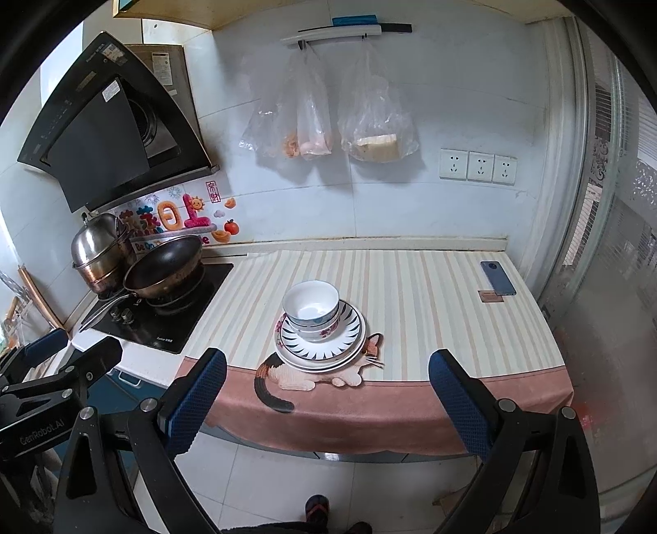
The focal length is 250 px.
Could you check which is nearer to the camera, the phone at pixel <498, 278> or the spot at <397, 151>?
The spot at <397, 151>.
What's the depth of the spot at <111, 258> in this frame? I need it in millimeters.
Around 704 mm.
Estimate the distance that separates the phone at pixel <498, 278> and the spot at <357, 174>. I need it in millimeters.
Around 529 mm.
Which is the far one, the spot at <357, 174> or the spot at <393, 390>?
The spot at <357, 174>.
